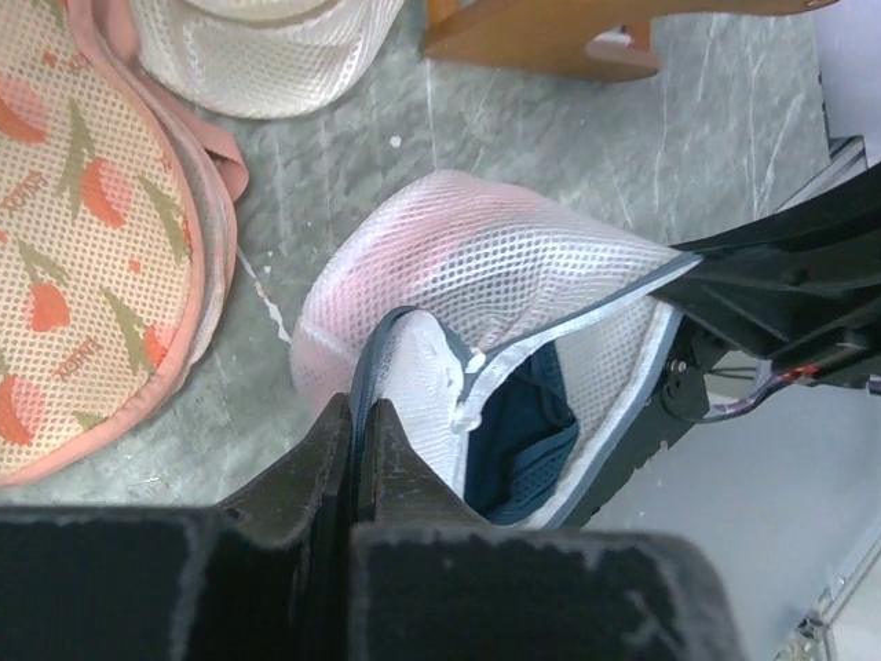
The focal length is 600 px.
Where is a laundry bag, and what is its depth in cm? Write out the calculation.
Pixel: (260, 58)
Opposite edges: (142, 59), (373, 59)
Size in pixels = 373 - 142 = 231 px
Actual size ≈ 11.7 cm
Depth = focal length * actual size / size in pixels = 600 * 11.7 / 231 = 30.4 cm
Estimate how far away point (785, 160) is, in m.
0.572
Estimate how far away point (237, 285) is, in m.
0.324
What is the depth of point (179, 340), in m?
0.282
